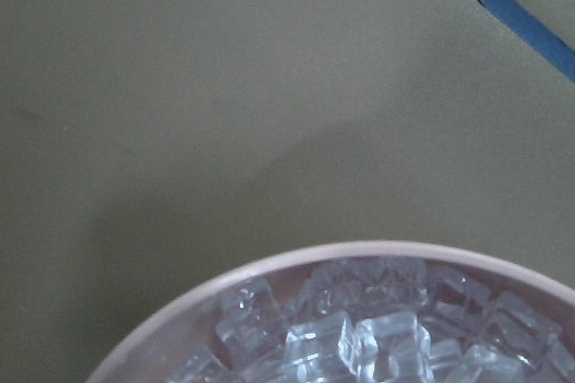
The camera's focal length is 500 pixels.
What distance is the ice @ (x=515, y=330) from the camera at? 7.0 inches
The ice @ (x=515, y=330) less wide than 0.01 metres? no
